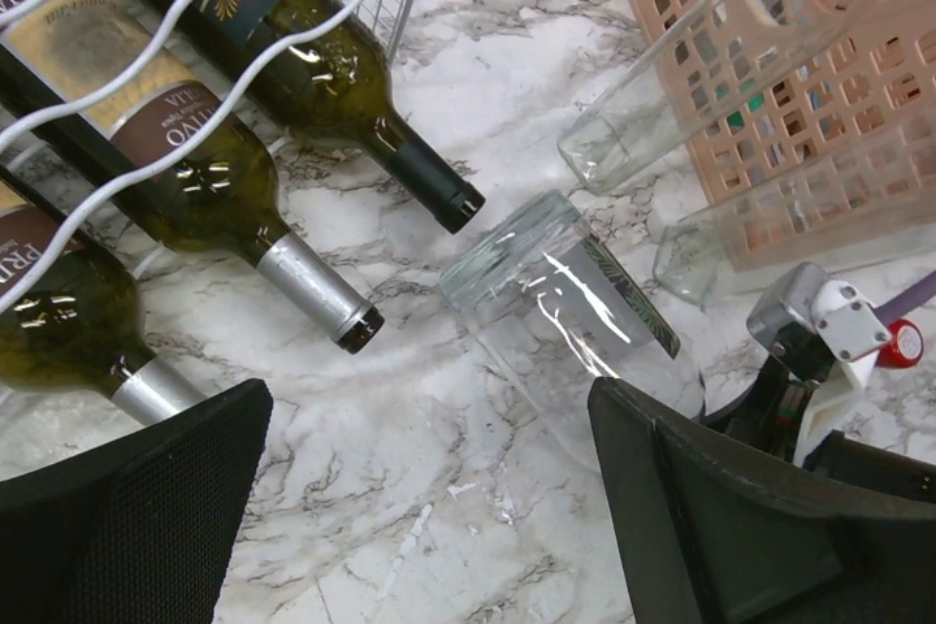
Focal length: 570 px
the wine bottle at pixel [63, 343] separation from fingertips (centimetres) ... 18.8
